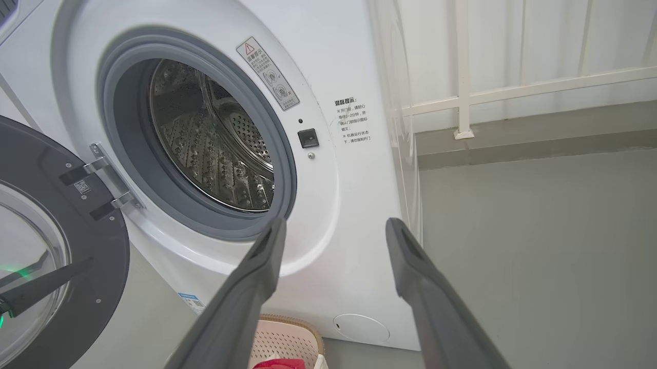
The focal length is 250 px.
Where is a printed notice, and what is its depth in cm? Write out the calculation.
Pixel: (352, 109)
Opposite edges: (348, 97), (355, 143)
Span in the image = sqrt((355 - 348)^2 + (143 - 97)^2) = 47 px
Actual span ≈ 4.5 cm
Depth = focal length * actual span / span in the image = 250 * 4.5 / 47 = 23.9 cm
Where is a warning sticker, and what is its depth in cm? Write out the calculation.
Pixel: (249, 49)
Opposite edges: (244, 42), (293, 105)
Span in the image = sqrt((293 - 244)^2 + (105 - 42)^2) = 80 px
Actual span ≈ 7.9 cm
Depth = focal length * actual span / span in the image = 250 * 7.9 / 80 = 24.7 cm
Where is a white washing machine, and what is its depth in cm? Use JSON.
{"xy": [224, 103], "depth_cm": 66.2}
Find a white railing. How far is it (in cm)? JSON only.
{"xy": [468, 99], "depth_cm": 86.1}
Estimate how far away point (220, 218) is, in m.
0.47
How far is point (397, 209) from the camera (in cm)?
28.6
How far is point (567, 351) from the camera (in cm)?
38.7
